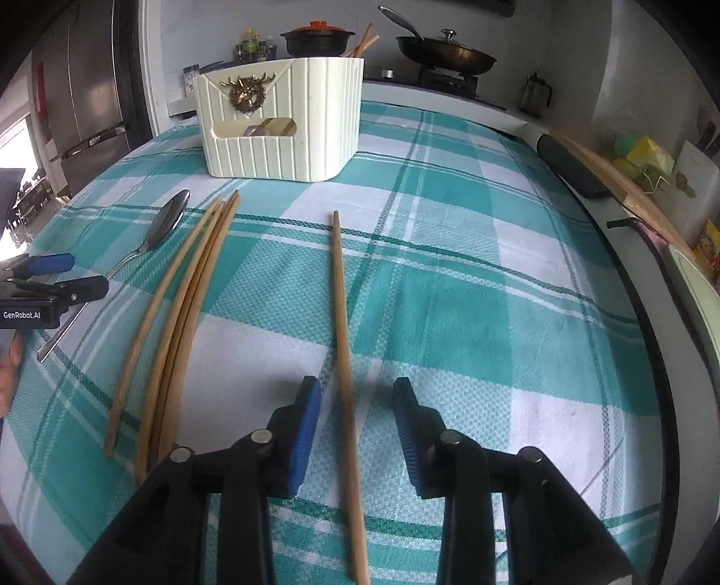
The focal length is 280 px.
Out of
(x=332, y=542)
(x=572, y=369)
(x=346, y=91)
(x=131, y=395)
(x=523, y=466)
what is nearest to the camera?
(x=523, y=466)

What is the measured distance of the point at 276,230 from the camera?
19.6 cm

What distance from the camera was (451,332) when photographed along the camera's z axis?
14.8 cm

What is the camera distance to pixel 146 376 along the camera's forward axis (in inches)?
4.67

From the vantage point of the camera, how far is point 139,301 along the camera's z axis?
0.149m

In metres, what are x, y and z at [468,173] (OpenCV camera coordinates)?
(0.140, -0.170, 0.290)

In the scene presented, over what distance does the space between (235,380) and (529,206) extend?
0.330 meters

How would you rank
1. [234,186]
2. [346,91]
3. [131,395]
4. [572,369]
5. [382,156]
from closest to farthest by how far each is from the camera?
[131,395] → [572,369] → [346,91] → [234,186] → [382,156]

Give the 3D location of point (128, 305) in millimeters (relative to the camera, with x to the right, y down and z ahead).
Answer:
(-159, -4, 146)

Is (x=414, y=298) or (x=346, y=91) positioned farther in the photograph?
(x=346, y=91)

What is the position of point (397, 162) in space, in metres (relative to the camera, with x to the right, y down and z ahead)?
(0.049, -0.173, 0.287)

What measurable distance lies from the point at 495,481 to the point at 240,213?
241 millimetres

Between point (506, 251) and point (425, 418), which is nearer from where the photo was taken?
point (425, 418)

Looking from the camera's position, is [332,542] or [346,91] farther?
[346,91]

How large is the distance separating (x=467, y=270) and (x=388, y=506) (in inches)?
6.04

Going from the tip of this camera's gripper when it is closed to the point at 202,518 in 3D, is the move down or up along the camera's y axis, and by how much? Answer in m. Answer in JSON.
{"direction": "down", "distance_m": 0.018}

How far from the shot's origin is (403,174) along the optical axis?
26.6 cm

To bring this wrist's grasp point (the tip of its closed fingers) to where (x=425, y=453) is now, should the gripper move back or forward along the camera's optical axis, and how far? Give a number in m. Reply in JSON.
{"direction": "back", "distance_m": 0.059}

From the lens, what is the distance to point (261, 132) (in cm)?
21.0

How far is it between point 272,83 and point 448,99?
1.654 feet

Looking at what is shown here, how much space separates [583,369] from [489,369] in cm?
7.8

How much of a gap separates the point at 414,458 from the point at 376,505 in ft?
0.144

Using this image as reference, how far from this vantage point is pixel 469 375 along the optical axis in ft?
0.432

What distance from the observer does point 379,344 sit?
0.142 m

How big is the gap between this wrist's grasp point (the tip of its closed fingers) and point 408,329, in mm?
43

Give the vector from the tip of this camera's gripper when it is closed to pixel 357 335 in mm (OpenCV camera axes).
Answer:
(0, -24, 16)

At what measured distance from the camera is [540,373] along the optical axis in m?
0.132
